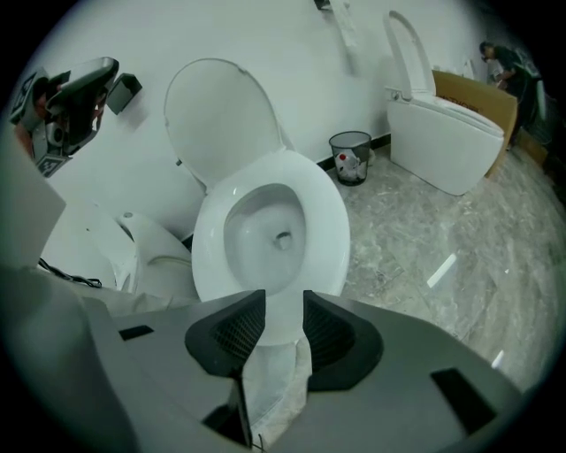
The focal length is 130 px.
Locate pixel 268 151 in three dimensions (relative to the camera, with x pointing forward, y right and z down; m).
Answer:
(0.419, -0.052, -0.253)

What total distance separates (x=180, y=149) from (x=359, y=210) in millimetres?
828

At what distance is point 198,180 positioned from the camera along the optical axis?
1.394 feet

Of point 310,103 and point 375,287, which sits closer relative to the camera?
point 375,287

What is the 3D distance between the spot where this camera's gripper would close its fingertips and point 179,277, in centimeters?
70.3

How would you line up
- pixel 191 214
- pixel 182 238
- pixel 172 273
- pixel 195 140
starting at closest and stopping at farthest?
pixel 195 140, pixel 172 273, pixel 191 214, pixel 182 238

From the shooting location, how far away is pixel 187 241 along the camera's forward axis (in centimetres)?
96.7

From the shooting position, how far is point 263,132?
0.38 meters

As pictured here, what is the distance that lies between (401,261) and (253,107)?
31.31 inches

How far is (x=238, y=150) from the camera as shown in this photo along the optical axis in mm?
400

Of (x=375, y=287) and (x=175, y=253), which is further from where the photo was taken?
(x=175, y=253)

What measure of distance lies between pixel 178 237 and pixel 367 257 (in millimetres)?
1291

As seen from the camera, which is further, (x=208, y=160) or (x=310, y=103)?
(x=310, y=103)

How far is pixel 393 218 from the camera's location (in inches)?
21.80

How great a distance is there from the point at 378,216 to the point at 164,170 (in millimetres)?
1193

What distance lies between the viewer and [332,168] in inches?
36.42

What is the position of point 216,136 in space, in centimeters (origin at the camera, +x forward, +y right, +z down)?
(36.0, -21.9, -29.0)

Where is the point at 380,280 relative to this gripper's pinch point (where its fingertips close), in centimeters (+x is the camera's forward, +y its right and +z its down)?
(34.0, 39.6, 16.4)

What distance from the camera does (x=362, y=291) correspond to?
45.3 centimetres

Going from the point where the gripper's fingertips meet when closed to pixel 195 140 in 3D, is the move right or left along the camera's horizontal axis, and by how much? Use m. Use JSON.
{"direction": "left", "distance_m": 0.286}

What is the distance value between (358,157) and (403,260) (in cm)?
56.0

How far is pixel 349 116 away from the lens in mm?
673

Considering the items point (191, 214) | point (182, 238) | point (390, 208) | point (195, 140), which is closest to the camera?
point (195, 140)

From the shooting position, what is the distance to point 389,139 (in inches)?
33.21

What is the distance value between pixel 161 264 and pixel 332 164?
1.21 metres

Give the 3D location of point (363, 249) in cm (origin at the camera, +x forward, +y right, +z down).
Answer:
(53.8, 35.6, 10.6)

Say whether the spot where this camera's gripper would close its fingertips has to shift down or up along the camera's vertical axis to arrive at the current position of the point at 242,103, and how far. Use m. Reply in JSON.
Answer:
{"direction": "up", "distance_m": 0.432}
